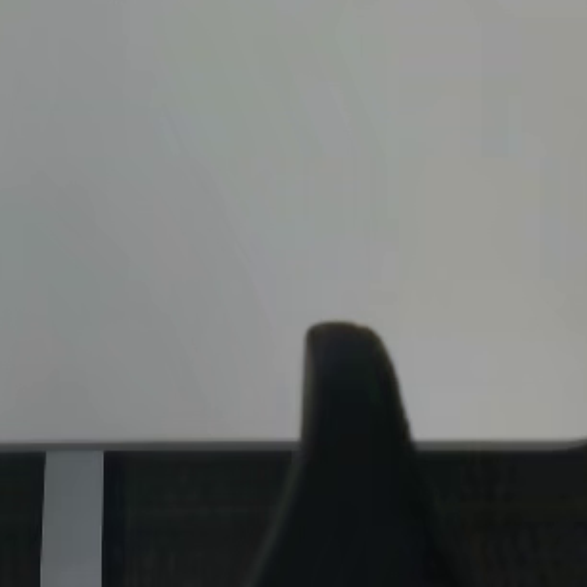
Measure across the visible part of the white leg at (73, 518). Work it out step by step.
Actual size ~ 6.3 cm
Edge pixels: (42, 518), (102, 519)
Size in pixels = sqrt((102 - 42)**2 + (519 - 518)**2) = 60 px
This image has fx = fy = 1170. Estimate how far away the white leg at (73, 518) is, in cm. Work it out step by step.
Depth = focal length * actual size / size in pixels = 1170 * 6.3 / 60 = 122.8 cm
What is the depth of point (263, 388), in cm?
45.6
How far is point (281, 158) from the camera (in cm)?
50.2
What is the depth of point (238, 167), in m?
0.50
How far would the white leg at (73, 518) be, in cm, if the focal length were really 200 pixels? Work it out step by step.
Depth = focal length * actual size / size in pixels = 200 * 6.3 / 60 = 21.0 cm
